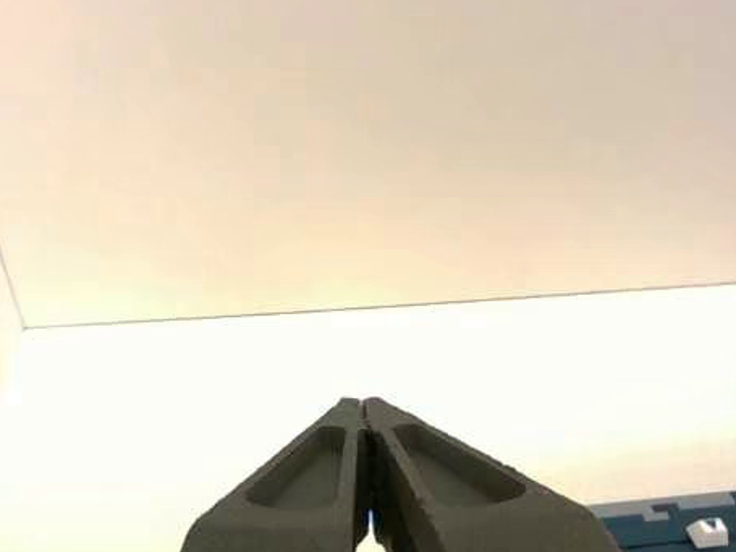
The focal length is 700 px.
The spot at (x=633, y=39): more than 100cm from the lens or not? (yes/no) No
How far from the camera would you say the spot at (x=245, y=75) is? The spot at (x=245, y=75) sits about 58.3cm away.
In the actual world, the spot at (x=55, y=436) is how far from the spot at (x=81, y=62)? About 31.4cm, straight-line.
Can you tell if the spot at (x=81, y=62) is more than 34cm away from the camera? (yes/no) Yes
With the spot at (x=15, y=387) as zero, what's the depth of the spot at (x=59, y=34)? -8.2cm.
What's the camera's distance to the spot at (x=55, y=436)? 57.9cm, roughly.
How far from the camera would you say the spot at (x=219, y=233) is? 66.2cm or so.
